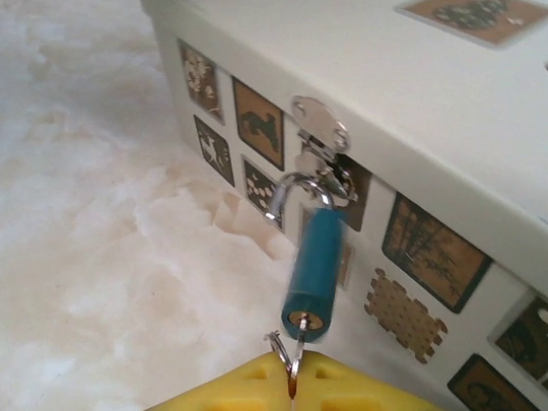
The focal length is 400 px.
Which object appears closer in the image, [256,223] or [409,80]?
[409,80]

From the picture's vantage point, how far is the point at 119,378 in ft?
0.442

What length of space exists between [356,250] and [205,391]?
0.075 meters

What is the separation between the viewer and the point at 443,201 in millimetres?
86

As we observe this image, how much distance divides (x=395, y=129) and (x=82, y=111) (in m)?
0.216

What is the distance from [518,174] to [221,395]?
0.234 feet

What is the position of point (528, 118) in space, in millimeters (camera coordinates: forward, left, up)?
(89, -58, 20)

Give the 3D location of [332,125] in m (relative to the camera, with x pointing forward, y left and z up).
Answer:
(0.103, -0.015, 0.021)

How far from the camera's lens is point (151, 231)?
179 mm

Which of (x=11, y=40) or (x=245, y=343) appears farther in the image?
(x=11, y=40)

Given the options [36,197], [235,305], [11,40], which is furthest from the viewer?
[11,40]

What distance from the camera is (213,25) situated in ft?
0.427

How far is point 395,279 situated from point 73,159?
178mm

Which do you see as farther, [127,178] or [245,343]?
[127,178]

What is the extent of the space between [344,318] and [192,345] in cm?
5.7

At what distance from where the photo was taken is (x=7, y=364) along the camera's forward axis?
0.456 feet

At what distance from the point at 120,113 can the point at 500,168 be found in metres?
0.220

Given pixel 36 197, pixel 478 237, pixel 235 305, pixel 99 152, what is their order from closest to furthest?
1. pixel 478 237
2. pixel 235 305
3. pixel 36 197
4. pixel 99 152

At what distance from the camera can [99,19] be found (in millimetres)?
338

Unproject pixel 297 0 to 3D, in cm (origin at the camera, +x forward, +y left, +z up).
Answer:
(13.7, -0.8, 6.9)

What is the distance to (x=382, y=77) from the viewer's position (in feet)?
0.337

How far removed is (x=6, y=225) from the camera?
184 millimetres

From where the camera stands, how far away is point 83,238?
0.177m
